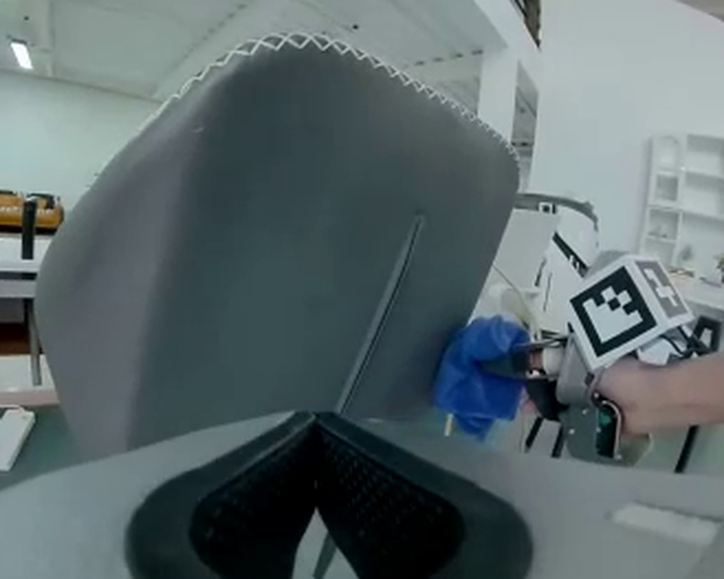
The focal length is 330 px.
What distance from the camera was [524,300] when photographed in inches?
49.43

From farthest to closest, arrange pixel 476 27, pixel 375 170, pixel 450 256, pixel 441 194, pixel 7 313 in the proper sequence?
1. pixel 476 27
2. pixel 7 313
3. pixel 450 256
4. pixel 441 194
5. pixel 375 170

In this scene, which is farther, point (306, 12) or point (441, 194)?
point (306, 12)

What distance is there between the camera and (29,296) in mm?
684

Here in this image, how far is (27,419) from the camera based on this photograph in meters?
0.65

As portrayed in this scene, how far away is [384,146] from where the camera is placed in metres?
0.17

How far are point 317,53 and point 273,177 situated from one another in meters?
0.06

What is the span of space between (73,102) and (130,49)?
184.8cm

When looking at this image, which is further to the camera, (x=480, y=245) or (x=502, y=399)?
(x=502, y=399)

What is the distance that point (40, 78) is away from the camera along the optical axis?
10.423ft

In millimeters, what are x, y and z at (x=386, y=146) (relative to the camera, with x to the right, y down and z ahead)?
(15, -78, 174)

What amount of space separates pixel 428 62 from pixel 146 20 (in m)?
3.20

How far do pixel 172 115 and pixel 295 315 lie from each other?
126mm

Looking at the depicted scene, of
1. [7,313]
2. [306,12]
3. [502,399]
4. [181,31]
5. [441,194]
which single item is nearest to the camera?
[441,194]

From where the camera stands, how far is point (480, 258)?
30.8 cm

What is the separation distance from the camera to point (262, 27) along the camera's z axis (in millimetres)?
2765

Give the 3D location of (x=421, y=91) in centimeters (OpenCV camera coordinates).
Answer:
(3.7, -11.2, 17.2)

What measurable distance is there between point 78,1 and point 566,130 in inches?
204.77

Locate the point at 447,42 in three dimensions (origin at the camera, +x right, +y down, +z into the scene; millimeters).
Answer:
(930, -2399, 2796)

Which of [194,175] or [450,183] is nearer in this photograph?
[194,175]

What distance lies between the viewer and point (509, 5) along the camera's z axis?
2188 millimetres

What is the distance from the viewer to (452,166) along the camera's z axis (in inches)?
8.57

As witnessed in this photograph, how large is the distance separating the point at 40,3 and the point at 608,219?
607.2 cm
